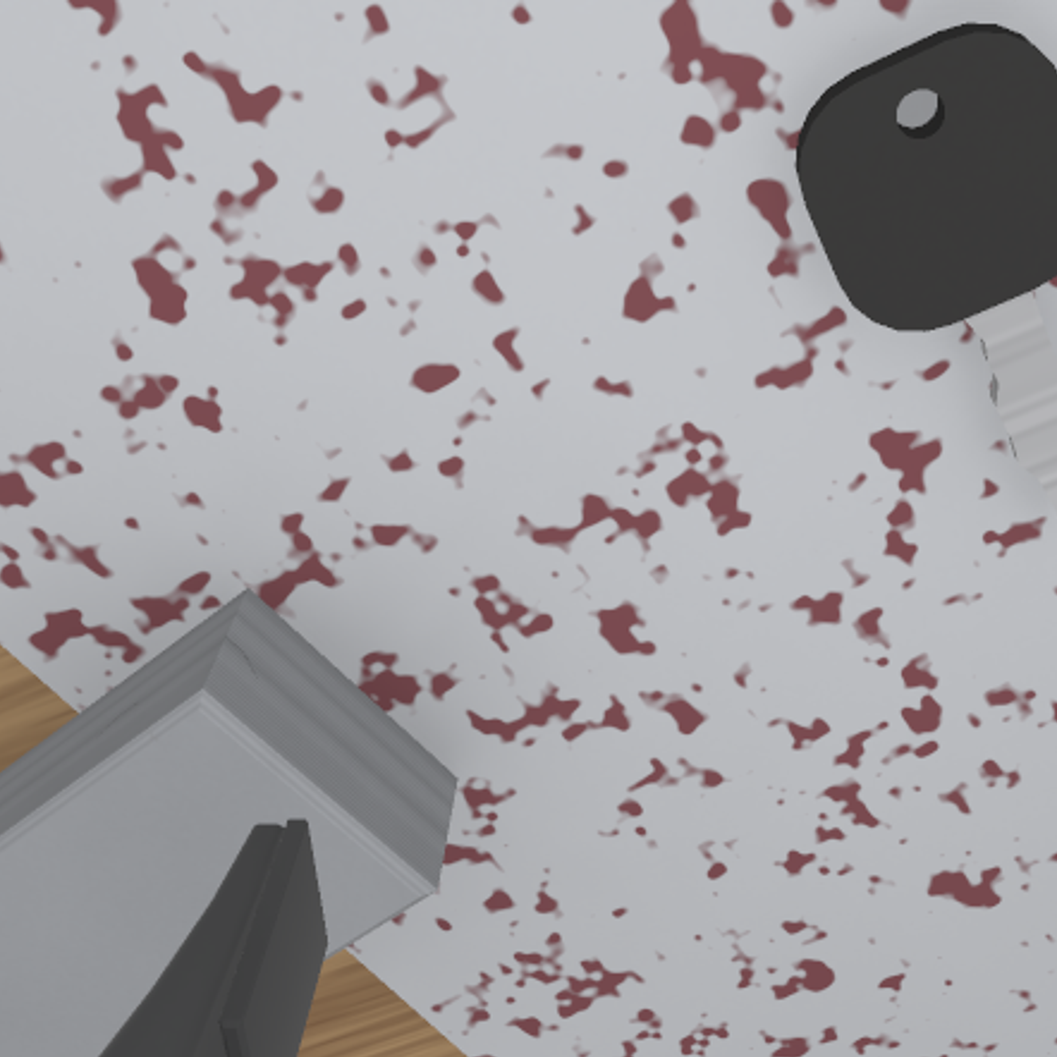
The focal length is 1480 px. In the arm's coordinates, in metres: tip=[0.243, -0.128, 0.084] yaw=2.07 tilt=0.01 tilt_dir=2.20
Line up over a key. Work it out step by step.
Key: at (962, 218)
Spot straight below the gripper: (770, 650)
Error right in the image ≈ 0.014 m
Error up in the image ≈ 0.047 m
Image right, in the arm's axes = (cos(yaw), sin(yaw)) = (cos(2.07), sin(2.07)) = (-0.479, 0.878)
Image up, in the arm's axes = (-sin(yaw), cos(yaw)) = (-0.878, -0.479)
Move = error right · image right + error up · image up = 0.014 · (-0.479, 0.878) + 0.047 · (-0.878, -0.479) = (-0.048, -0.010) m
New position = tip + move = (0.243, -0.128) + (-0.048, -0.010) = (0.195, -0.138) m
Length of the move = √((-0.048)² + (-0.010)²) = 0.049 m
Already lined up (within 0.02 m)? 0.049 ≥ 0.02, so no
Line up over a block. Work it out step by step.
Block: at (137, 852)
Spot straight below the gripper: (770, 650)
Error right in the image ≈ -0.061 m
Error up in the image ≈ -0.009 m
Image right, in the arm's axes = (cos(yaw), sin(yaw)) = (cos(2.07), sin(2.07)) = (-0.479, 0.878)
Image up, in the arm's axes = (-sin(yaw), cos(yaw)) = (-0.878, -0.479)
Move = error right · image right + error up · image up = -0.061 · (-0.479, 0.878) + (-0.009) · (-0.878, -0.479) = (0.037, -0.049) m
New position = tip + move = (0.243, -0.128) + (0.037, -0.049) = (0.280, -0.177) m
Length of the move = √(0.037² + (-0.049)²) = 0.061 m
Already lined up (within 0.02 m)? 0.061 ≥ 0.02, so no
